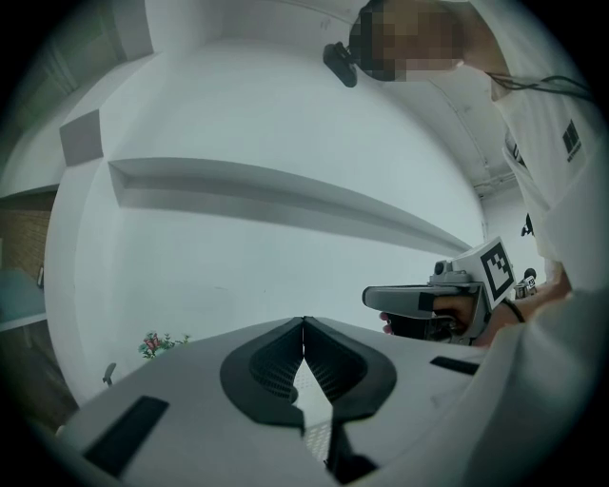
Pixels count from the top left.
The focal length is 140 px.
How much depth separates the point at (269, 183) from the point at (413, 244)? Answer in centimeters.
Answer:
37.4 centimetres.
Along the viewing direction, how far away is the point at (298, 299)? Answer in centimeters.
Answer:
Its depth is about 62.1 centimetres.
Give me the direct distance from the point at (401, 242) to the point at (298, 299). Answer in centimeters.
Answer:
Just about 79.7 centimetres.
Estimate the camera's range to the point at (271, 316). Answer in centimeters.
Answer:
The depth is 57.5 centimetres.
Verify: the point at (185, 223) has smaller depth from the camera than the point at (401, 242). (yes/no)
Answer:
Yes
